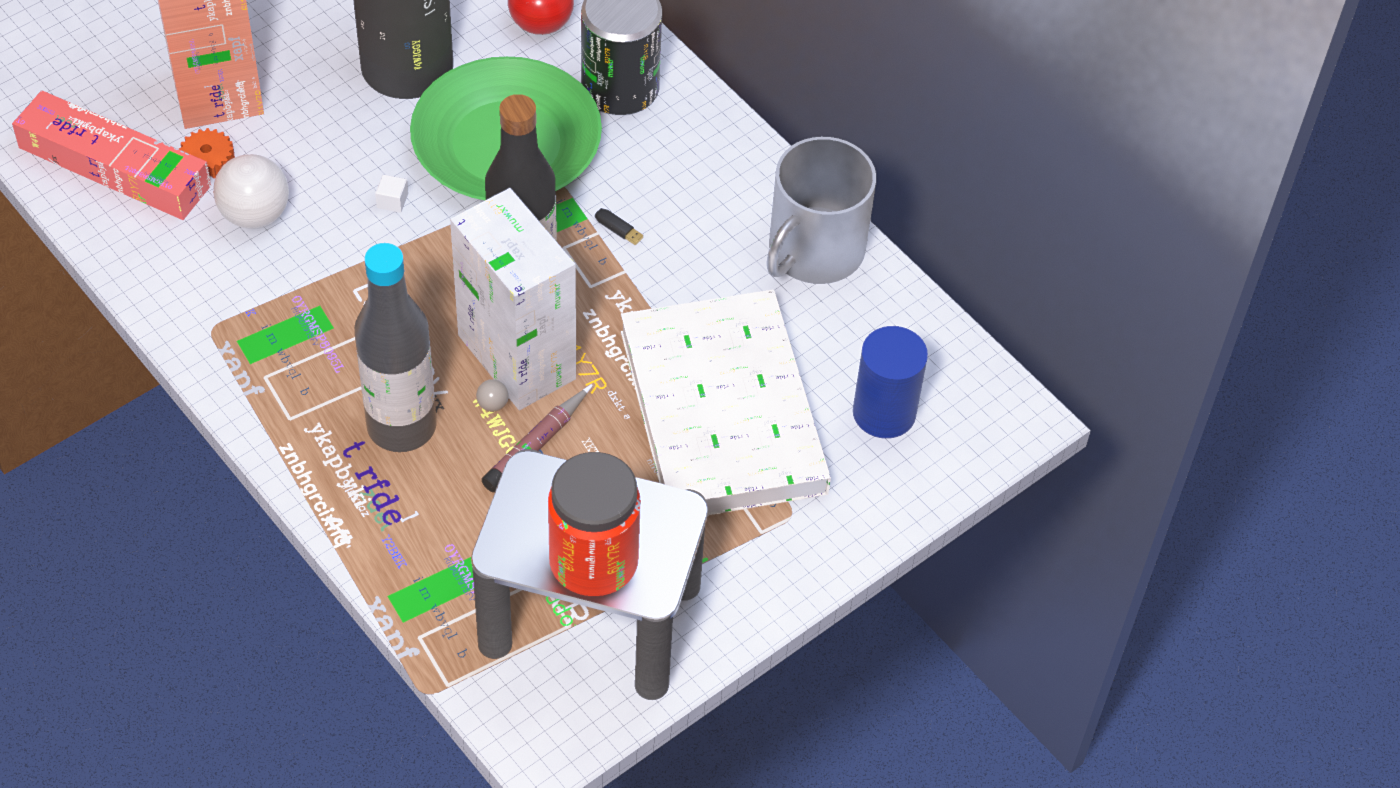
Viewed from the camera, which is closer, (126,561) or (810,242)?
(810,242)

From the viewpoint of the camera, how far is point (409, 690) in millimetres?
2958

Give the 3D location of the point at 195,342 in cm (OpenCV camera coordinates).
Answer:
(-44.1, -4.5, 220.0)

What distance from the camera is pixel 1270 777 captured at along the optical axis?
2936 mm

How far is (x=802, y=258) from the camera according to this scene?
2237mm

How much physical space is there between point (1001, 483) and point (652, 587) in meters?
0.374

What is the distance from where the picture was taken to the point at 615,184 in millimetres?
2319

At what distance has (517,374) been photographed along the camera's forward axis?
212.6cm

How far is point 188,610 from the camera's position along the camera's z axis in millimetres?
3008

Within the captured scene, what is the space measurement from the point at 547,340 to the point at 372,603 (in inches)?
10.38

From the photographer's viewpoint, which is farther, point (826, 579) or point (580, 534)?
point (826, 579)

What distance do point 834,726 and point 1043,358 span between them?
65.3 cm

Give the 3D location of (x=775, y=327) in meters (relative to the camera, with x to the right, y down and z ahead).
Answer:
(0.066, -0.058, 2.198)

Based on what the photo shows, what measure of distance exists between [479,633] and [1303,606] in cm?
140.0

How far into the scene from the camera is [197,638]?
9.800 feet

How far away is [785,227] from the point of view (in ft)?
7.175

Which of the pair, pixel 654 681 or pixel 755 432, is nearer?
pixel 654 681

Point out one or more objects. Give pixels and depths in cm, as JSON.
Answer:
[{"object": "book", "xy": [725, 402], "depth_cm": 215.1}, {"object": "block", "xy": [391, 193], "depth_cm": 227.3}]
